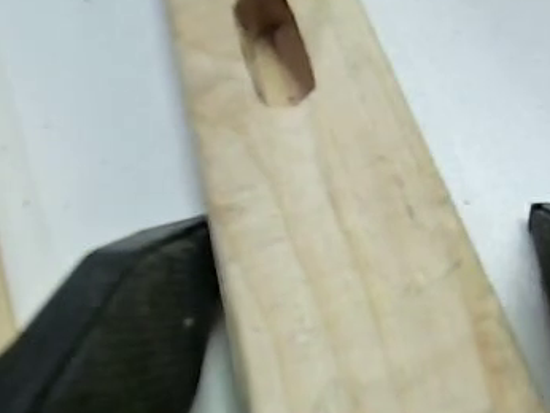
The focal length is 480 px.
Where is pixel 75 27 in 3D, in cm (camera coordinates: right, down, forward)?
(-5.3, -4.8, 13.8)

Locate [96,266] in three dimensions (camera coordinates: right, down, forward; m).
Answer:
(-0.025, 0.009, 0.073)

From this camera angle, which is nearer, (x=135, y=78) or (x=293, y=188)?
(x=293, y=188)

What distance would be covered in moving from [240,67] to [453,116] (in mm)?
50

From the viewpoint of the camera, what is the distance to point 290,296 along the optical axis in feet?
0.247

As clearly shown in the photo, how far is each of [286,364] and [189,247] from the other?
28 millimetres

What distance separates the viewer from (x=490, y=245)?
0.307 feet

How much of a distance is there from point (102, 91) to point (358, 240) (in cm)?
8.3

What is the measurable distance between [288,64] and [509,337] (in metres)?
0.065

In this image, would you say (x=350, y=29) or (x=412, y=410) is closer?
(x=412, y=410)

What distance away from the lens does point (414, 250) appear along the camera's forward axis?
0.074 meters

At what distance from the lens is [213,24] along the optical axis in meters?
0.098

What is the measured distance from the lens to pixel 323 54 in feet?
0.294

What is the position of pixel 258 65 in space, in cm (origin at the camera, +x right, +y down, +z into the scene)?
(-0.3, -2.9, 9.9)

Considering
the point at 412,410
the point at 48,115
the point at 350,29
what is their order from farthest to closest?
1. the point at 48,115
2. the point at 350,29
3. the point at 412,410

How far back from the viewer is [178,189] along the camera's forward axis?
0.112m

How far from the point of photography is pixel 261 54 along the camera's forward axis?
0.328 ft

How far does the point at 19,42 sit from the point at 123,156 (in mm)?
50

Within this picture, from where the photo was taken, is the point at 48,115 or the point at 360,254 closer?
the point at 360,254

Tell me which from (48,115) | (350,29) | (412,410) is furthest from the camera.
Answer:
(48,115)

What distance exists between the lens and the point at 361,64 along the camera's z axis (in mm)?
88

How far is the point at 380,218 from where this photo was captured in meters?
0.077
